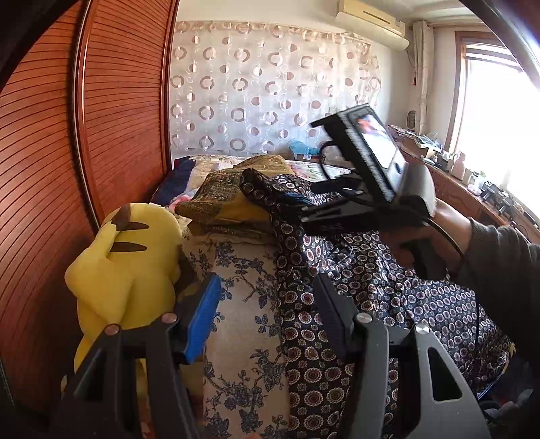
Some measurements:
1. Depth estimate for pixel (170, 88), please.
Close to 157.3 cm.
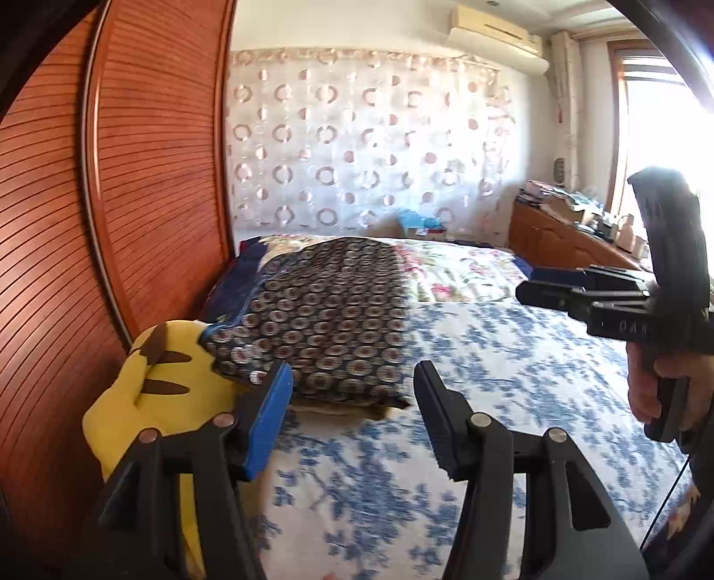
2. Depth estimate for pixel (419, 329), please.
Close to 35.2 cm.
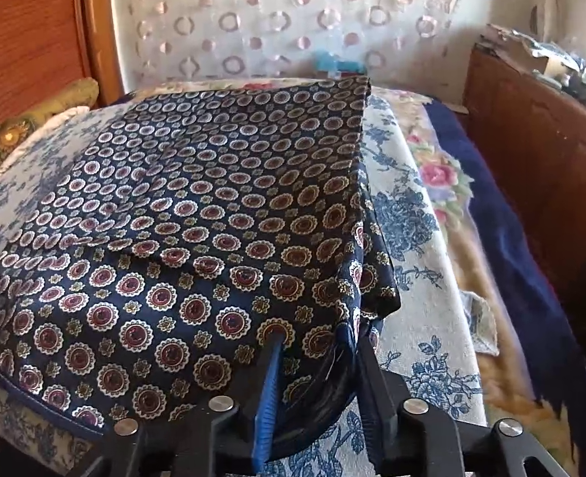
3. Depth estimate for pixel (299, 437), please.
Close to 9.5 cm.
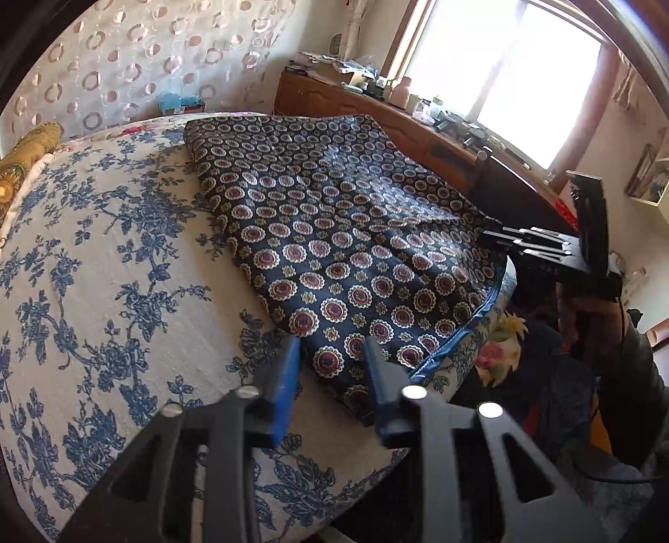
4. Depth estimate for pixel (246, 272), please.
Close to 15.9 cm.
